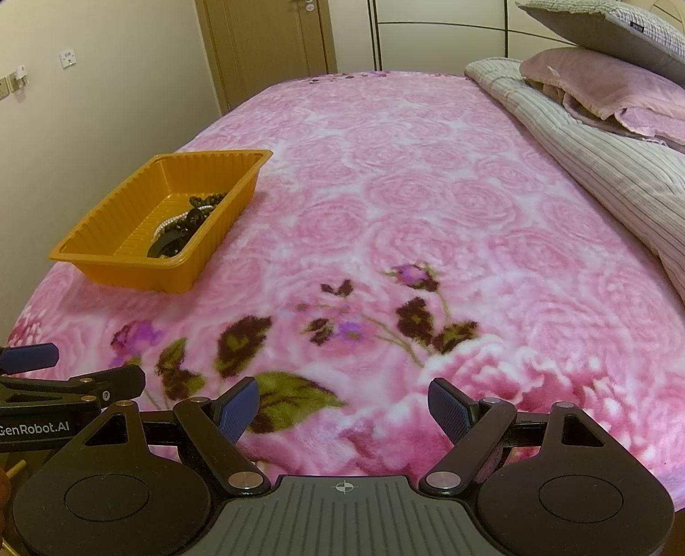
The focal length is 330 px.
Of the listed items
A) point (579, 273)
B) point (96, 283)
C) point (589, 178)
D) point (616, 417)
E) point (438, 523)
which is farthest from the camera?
point (589, 178)

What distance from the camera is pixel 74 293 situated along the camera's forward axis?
1.046 ft

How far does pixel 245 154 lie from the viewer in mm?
437

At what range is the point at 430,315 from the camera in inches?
10.28

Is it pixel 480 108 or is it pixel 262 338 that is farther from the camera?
pixel 480 108

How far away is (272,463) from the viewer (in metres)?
0.185

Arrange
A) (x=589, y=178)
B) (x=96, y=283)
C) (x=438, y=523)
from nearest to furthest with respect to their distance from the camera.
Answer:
(x=438, y=523)
(x=96, y=283)
(x=589, y=178)

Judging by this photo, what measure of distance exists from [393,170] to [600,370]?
397mm

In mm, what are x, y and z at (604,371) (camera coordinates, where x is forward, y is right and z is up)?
(201, 210, -70)

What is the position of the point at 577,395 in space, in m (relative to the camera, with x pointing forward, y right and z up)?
(0.191, 0.173, -0.083)

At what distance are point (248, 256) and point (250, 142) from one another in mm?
420

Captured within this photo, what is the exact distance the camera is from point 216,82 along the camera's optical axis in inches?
79.33

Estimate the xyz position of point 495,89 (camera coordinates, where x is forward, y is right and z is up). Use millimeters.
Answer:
(756, 420, 531)

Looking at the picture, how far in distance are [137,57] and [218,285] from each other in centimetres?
181.6

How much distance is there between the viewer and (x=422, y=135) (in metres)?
0.615

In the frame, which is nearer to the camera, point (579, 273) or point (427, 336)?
point (427, 336)

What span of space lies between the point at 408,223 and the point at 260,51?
2.192 metres

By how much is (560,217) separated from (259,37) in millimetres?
2251

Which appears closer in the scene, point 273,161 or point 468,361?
point 468,361

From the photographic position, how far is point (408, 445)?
7.35 inches

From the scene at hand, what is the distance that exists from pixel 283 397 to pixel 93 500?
18.1 centimetres

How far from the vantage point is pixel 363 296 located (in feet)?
0.940

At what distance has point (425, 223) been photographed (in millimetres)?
370
